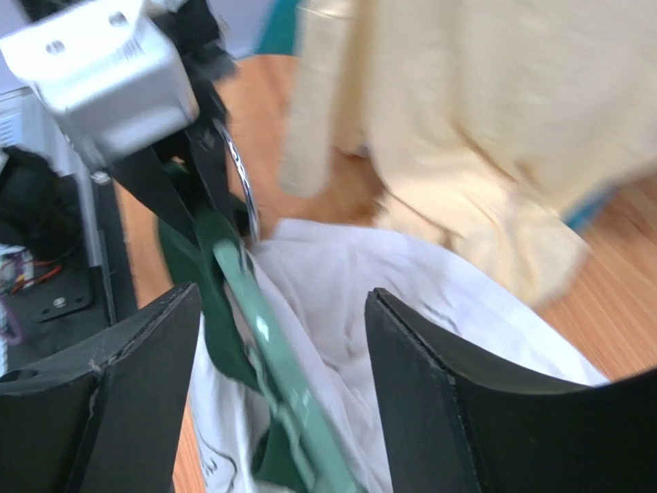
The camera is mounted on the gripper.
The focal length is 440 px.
The depth of the spot at pixel 265,324 is 21.1 cm.
The scene depth at the spot at pixel 177,401 is 12.0 cm.
The z-distance from the camera to the spot at pixel 100,381 is 7.0 cm.
Seen from the camera, of the spot at pixel 491,148 and the spot at pixel 100,422 the further one is the spot at pixel 491,148.
